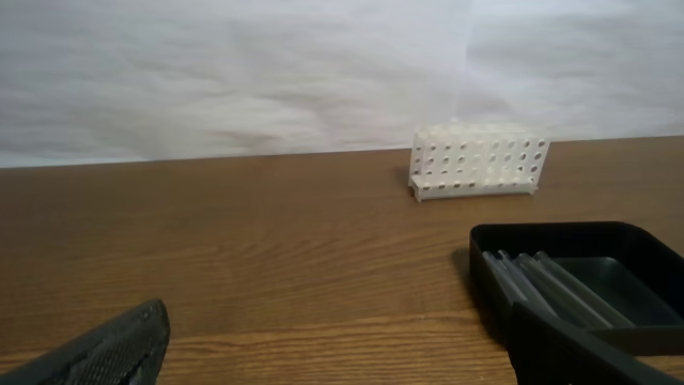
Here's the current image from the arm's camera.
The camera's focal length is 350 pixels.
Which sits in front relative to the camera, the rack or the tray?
Closer: the tray
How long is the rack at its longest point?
Around 18.6cm long.
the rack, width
roughly 9.7cm
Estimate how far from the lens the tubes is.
The depth is 33.5cm.
